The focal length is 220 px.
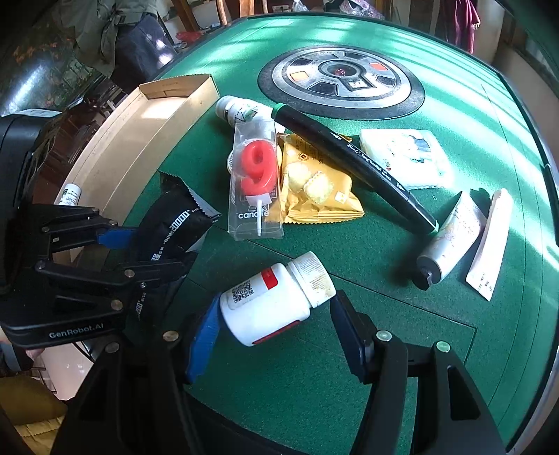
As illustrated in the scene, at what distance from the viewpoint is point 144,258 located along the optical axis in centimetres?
12.6

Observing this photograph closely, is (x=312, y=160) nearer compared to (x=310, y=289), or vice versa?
(x=310, y=289)

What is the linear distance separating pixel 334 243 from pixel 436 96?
244mm

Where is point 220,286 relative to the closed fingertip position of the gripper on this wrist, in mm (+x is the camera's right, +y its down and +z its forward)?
(-41, -3, 14)

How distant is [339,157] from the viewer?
0.122 m

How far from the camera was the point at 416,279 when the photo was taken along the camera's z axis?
0.364ft

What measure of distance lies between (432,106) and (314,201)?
0.203 meters

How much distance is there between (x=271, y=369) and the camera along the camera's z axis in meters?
0.120

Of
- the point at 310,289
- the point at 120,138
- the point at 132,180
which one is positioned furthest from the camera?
the point at 120,138

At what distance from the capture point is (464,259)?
4.53 inches

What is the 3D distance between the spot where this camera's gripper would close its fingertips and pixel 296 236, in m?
0.042

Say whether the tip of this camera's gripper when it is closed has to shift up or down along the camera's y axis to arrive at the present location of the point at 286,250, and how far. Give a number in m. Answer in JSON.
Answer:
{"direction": "up", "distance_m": 0.028}

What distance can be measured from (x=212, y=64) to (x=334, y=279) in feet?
1.252

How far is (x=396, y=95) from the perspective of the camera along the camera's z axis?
6.92 inches

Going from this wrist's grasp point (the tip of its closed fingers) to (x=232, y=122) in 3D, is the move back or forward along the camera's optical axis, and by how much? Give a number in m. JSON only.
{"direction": "forward", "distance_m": 0.037}

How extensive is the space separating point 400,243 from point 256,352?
0.120 m

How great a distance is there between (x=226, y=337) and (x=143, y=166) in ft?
0.562

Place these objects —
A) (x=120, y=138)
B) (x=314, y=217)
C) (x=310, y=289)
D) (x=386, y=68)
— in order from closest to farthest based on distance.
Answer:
1. (x=310, y=289)
2. (x=314, y=217)
3. (x=386, y=68)
4. (x=120, y=138)

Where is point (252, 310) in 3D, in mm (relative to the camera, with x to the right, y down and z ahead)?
(-13, 35, 100)

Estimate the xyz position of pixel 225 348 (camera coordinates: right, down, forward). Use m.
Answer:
(-0.036, 0.074, 0.129)

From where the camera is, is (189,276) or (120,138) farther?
(120,138)

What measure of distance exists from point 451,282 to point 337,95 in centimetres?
20.3

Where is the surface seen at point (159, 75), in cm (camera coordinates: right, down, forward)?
(-24.7, -33.7, 29.9)

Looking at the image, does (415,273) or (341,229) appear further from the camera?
(341,229)

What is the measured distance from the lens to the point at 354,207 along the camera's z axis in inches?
5.07

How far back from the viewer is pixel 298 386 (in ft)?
0.371

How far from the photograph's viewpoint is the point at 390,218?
0.137 m
